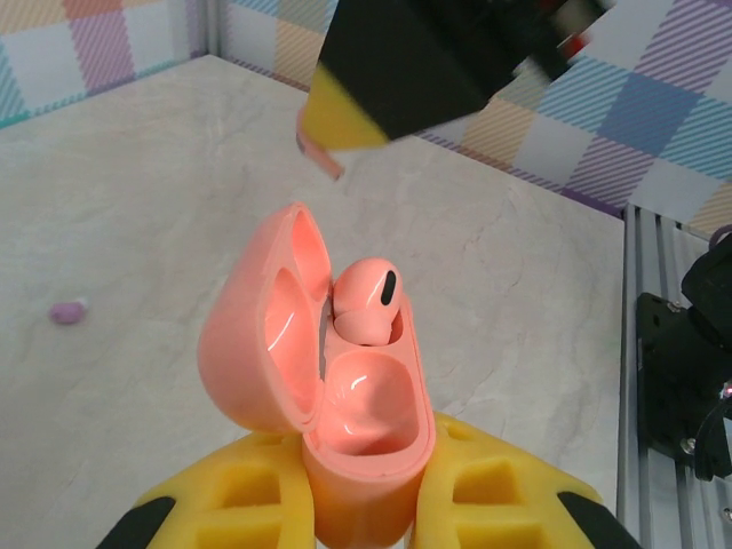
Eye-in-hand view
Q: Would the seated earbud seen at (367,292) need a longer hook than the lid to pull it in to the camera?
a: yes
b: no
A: a
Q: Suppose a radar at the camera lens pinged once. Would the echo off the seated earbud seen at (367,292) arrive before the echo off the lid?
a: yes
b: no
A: b
